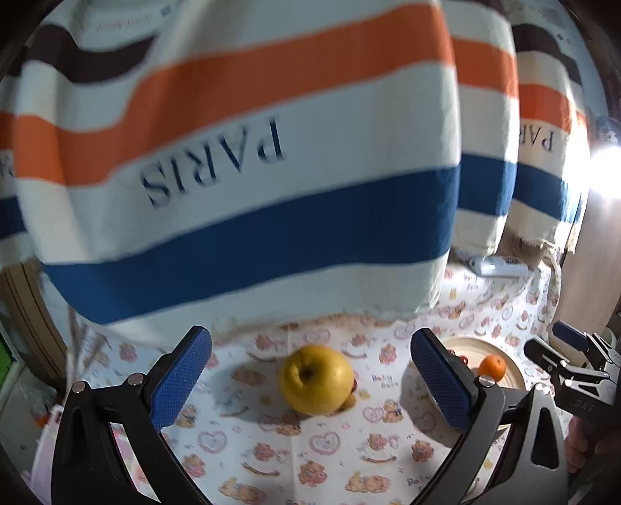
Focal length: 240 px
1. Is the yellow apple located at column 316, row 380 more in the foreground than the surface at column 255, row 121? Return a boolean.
False
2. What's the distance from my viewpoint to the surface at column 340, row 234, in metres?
0.185 m
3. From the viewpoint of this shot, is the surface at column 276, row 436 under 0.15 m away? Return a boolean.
False
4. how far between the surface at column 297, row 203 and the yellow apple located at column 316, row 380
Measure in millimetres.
174 mm
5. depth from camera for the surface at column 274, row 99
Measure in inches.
6.0 in
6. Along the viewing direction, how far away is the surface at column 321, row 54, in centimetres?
13.6 cm
